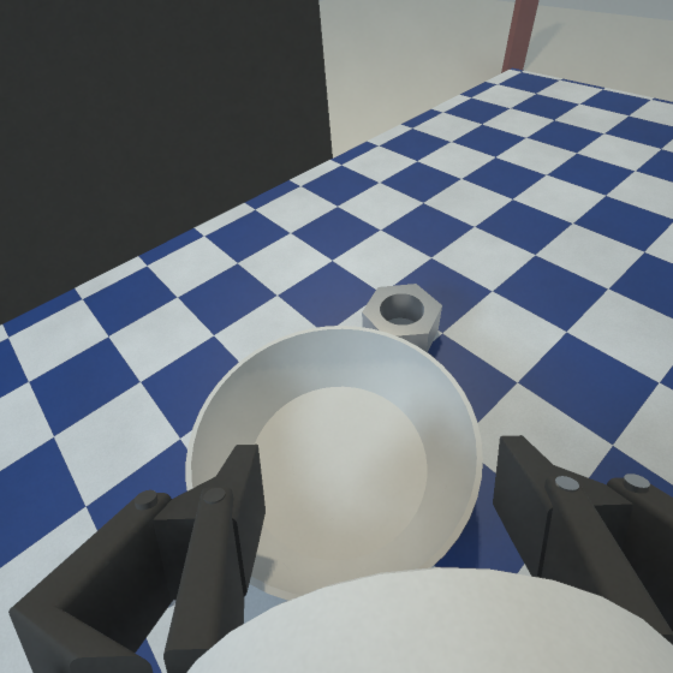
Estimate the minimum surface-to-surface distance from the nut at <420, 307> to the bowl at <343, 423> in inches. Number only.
0.5
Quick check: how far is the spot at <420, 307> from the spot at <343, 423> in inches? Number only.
2.7
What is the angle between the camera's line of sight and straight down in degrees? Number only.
41
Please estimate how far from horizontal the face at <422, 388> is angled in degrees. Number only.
57
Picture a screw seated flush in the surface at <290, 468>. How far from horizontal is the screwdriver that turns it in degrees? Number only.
90
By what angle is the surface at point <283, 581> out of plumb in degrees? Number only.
27
